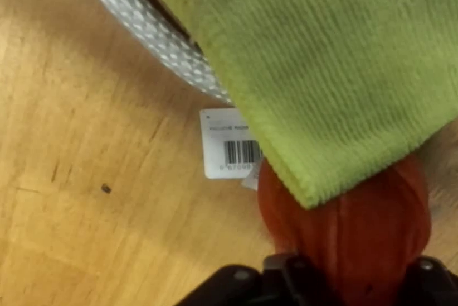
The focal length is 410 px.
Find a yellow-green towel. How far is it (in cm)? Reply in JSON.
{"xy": [381, 72], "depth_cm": 12.2}
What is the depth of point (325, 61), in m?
0.12
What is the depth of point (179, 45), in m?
0.15
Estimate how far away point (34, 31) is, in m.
0.16
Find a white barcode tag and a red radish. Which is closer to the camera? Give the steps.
White barcode tag: at (230, 147), depth ≈ 18.1 cm
Red radish: at (370, 217), depth ≈ 13.1 cm
Comparison: 13.1 < 18.1
Closer: red radish
